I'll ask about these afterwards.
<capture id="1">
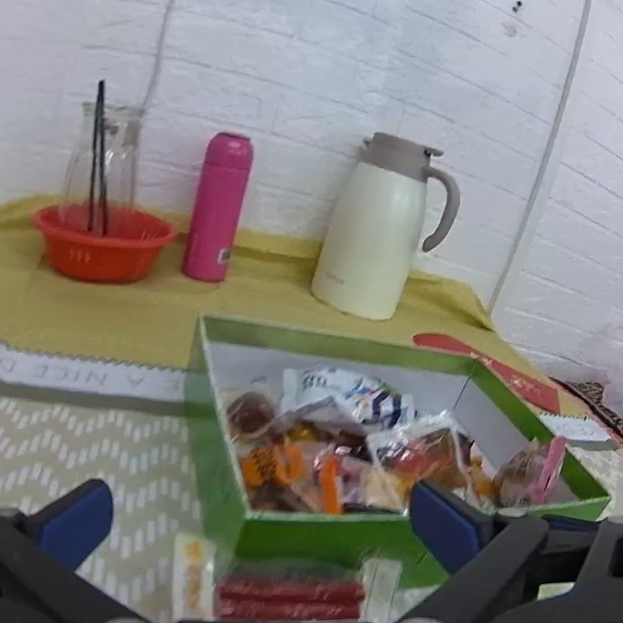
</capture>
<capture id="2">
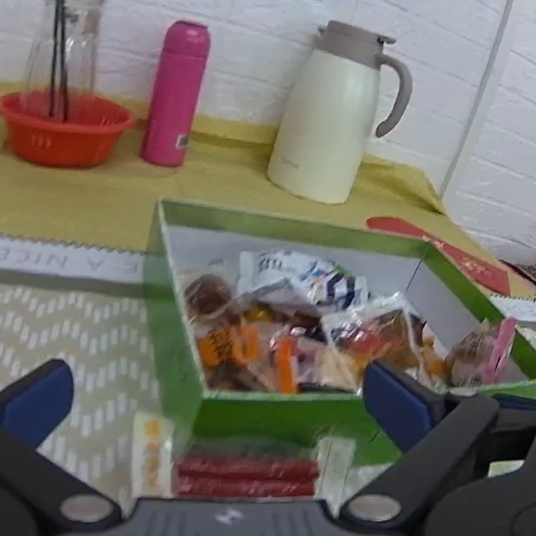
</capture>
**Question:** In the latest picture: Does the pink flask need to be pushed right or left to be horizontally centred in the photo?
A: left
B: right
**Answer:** B

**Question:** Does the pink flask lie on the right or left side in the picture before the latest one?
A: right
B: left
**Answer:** B

